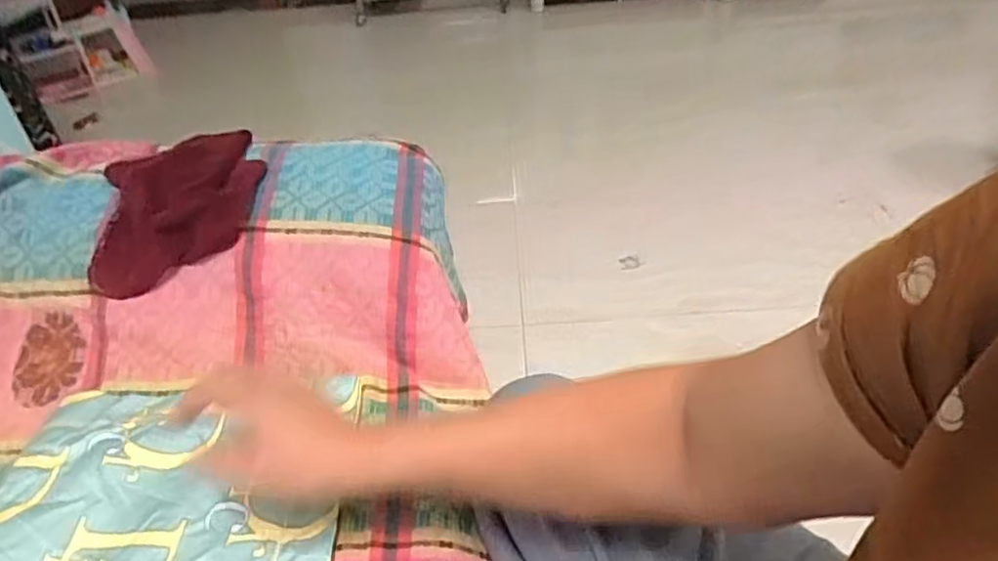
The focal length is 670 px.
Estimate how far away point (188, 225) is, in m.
0.67
